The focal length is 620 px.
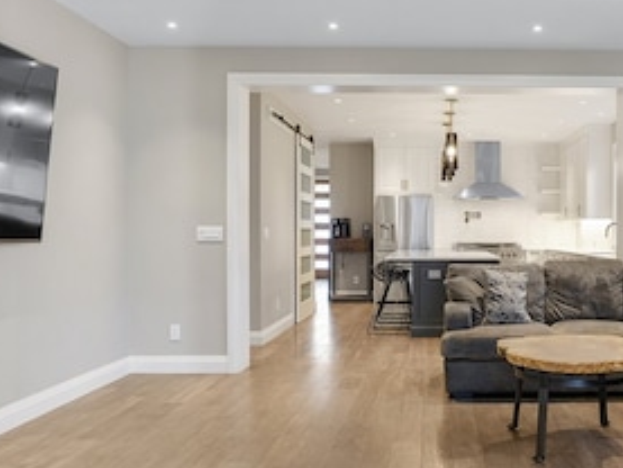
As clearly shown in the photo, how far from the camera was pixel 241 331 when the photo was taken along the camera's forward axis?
220 inches

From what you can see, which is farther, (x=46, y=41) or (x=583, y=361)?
(x=46, y=41)

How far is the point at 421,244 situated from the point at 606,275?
17.2 feet

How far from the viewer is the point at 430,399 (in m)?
4.41

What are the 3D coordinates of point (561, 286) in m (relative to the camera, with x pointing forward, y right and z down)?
(4.75, 2.03, 0.43)

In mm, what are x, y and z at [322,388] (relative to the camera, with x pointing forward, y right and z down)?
(4898, 132, 1180)

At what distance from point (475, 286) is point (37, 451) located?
3.09 meters

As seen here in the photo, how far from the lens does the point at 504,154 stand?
992 cm

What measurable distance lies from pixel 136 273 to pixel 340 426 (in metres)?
2.57

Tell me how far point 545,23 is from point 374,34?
1.35 meters

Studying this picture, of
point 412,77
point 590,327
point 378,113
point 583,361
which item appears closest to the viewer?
point 583,361

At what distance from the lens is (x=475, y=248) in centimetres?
974

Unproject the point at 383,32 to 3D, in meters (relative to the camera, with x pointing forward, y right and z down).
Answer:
(4.89, 0.60, -1.59)

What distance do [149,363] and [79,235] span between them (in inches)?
51.1

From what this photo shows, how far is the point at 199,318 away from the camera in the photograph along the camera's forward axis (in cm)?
564

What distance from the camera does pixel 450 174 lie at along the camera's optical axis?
8.85 metres

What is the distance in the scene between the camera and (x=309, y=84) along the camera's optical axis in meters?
5.44

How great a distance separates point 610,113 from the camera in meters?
7.40

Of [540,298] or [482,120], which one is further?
[482,120]

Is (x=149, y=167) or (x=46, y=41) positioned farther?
(x=149, y=167)

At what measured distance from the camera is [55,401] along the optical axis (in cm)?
475

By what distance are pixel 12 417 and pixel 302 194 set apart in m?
4.91

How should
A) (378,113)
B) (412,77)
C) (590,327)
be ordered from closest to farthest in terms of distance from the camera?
(590,327) < (412,77) < (378,113)
